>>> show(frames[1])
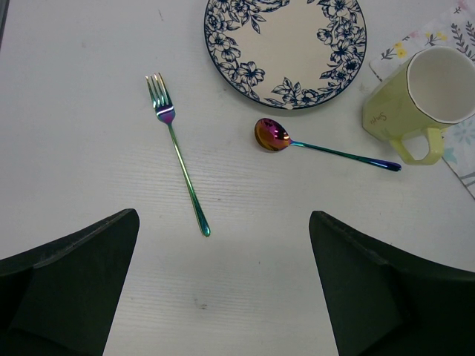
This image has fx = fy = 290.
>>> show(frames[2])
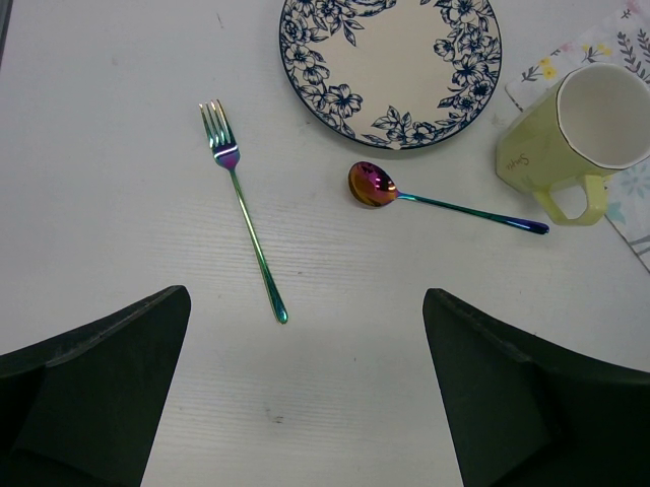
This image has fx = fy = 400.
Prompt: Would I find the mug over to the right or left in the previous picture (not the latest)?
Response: Right.

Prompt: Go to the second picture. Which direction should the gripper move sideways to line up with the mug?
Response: Right.

